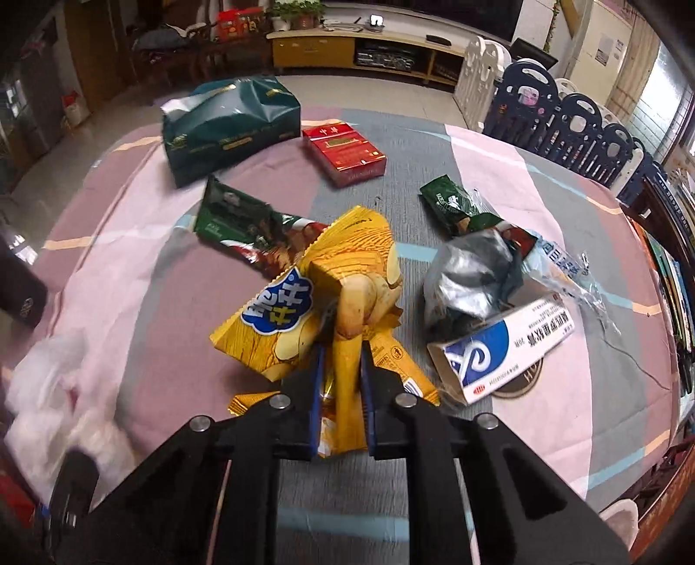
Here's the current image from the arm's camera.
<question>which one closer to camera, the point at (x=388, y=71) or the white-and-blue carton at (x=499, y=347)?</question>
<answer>the white-and-blue carton at (x=499, y=347)</answer>
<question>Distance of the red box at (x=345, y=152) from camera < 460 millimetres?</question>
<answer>yes</answer>
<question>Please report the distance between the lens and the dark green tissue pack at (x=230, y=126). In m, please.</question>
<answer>0.221 metres</answer>
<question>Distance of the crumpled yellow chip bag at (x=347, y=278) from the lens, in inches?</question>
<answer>4.1 inches</answer>
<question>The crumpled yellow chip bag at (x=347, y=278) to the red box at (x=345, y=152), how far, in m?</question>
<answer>0.190 metres</answer>
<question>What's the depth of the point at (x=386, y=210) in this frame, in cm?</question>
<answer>23.4 centimetres</answer>
